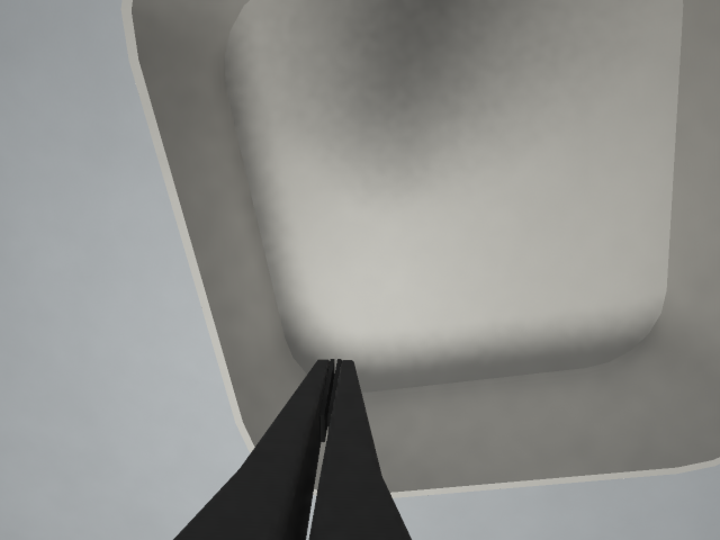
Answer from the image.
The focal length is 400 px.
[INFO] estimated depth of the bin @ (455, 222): 0.228 m
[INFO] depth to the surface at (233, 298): 0.185 m
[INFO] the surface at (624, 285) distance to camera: 0.234 m
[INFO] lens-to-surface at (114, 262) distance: 0.249 m
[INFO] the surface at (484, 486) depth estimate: 0.181 m
